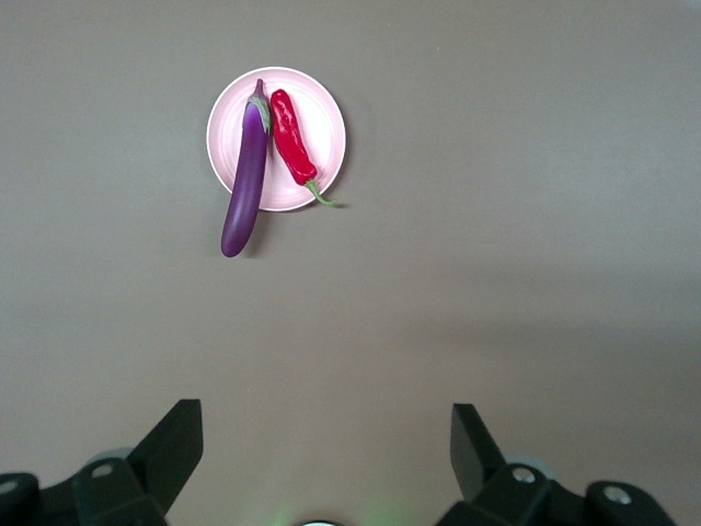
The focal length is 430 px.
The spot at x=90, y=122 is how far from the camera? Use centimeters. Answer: 63.3
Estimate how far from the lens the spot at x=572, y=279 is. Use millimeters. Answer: 630
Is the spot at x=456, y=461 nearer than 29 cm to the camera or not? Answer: yes
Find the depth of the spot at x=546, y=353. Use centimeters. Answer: 64.6
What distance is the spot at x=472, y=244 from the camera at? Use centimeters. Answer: 63.2
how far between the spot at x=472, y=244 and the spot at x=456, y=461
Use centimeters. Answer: 51.8
